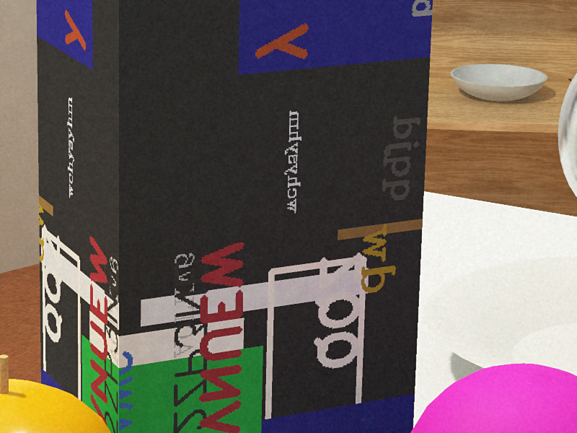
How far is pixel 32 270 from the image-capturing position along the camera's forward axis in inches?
138.62

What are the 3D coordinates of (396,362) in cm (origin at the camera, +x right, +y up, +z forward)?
(3.2, -4.3, 62.2)

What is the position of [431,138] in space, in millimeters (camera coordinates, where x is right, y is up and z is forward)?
(179, 98, 2632)

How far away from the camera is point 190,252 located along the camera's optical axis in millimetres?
580

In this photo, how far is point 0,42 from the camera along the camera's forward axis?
339.0 cm

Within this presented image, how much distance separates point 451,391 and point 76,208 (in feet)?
0.389

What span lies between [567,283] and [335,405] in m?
0.206

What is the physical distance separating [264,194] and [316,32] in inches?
1.86

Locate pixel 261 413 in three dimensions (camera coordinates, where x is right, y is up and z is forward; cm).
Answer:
(-0.8, -5.7, 60.6)

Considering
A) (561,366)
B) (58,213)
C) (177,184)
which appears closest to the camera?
(177,184)

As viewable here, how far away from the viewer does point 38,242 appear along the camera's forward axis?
11.624ft

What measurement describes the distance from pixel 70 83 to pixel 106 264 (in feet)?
0.172

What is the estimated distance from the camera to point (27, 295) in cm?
340.2

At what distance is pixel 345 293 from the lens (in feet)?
1.992

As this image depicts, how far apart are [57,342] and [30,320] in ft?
8.838

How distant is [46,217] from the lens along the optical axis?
621 millimetres

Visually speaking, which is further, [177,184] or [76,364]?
[76,364]

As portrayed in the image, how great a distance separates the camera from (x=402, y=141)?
60.1cm

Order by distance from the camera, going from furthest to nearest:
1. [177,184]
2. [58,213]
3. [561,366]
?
[561,366] > [58,213] > [177,184]

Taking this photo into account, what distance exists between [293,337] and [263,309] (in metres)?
0.014

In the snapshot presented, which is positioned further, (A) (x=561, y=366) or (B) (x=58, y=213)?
(A) (x=561, y=366)

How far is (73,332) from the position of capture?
24.04 inches

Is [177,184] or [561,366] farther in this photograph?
[561,366]
